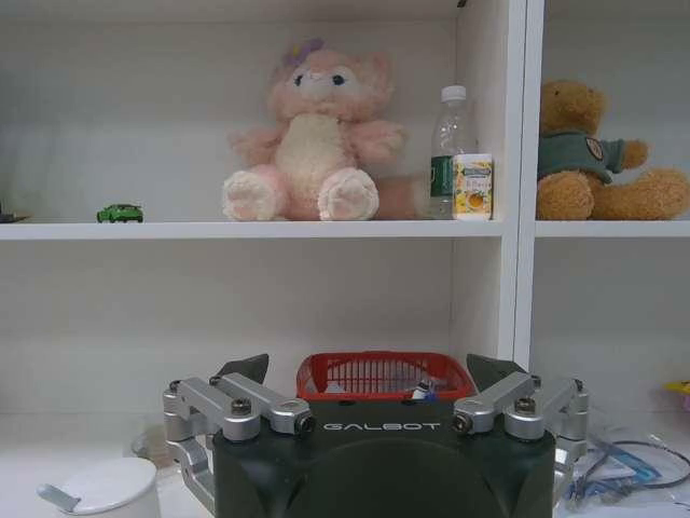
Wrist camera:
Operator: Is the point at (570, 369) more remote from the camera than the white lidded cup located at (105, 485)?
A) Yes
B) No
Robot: A)
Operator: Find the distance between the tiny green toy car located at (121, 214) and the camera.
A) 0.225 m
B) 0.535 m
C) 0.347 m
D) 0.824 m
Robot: B)
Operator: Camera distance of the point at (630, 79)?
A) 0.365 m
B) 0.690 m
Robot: B)
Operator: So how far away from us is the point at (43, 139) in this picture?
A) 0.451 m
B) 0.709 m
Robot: B)
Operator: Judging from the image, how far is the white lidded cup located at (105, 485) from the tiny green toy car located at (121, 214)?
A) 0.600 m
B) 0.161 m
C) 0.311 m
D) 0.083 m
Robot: C)
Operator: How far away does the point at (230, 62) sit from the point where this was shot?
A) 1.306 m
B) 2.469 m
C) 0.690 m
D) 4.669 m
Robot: C)
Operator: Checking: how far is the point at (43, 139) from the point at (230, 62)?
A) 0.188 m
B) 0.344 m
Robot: B)
